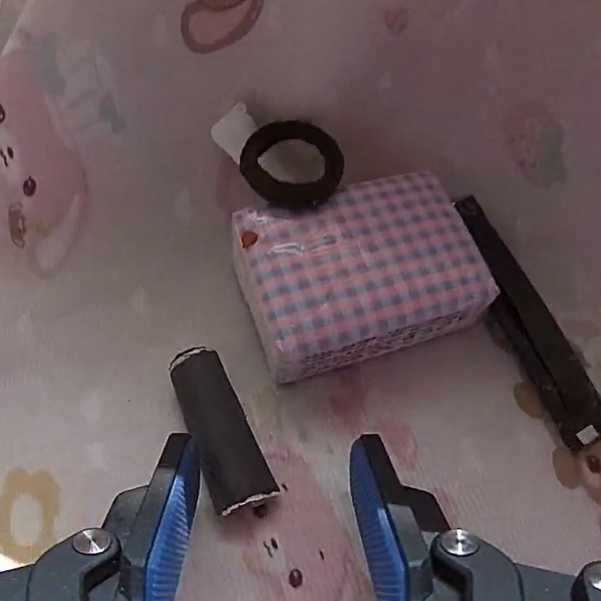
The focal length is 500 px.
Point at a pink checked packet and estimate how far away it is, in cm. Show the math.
Pixel: (376, 272)
Endpoints: (339, 191), (388, 351)
Size in the image = √((388 − 339)² + (351 − 191)²) = 167 px
Real size ≈ 5.2 cm
Distance from the camera = focal length × real size / size in the image = 500 × 5.2 / 167 = 15.6 cm
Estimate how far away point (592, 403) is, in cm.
13.8
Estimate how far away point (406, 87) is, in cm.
15.5
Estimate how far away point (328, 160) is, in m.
0.158
